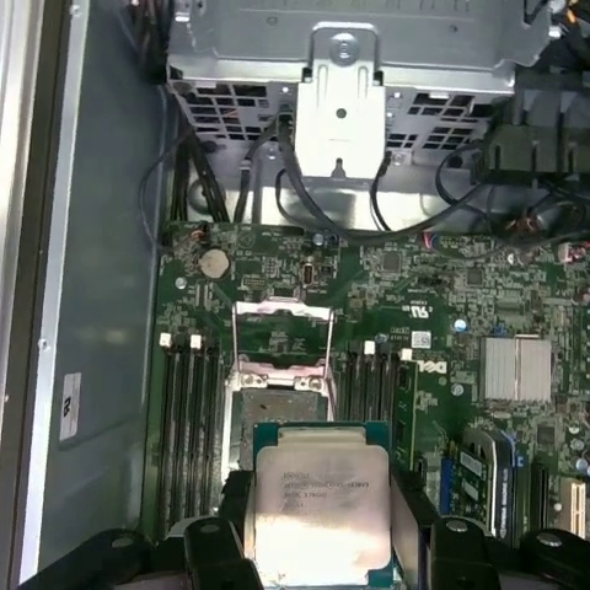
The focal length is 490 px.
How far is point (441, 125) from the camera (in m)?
0.313
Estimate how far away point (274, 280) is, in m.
0.341
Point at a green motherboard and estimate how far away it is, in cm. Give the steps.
Position in the image: (434, 337)
Edges: (151, 378), (589, 387)
Apparent size = √((589 − 151)² + (387 − 378)²) = 438 px
True size ≈ 30.0 cm
Distance = focal length × true size / apparent size = 490 × 30.0 / 438 = 33.6 cm
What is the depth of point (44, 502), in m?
0.189
